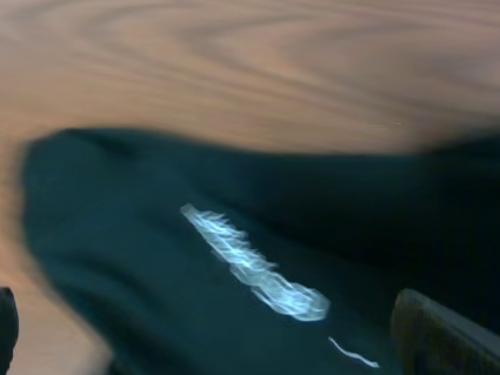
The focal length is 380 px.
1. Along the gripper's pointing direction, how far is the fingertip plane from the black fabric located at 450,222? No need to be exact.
0.14 metres.
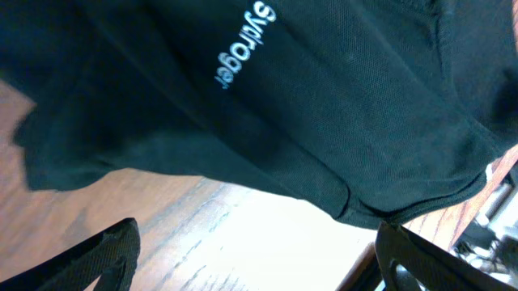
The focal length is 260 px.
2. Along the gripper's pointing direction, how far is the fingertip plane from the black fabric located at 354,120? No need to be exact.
0.07 metres.
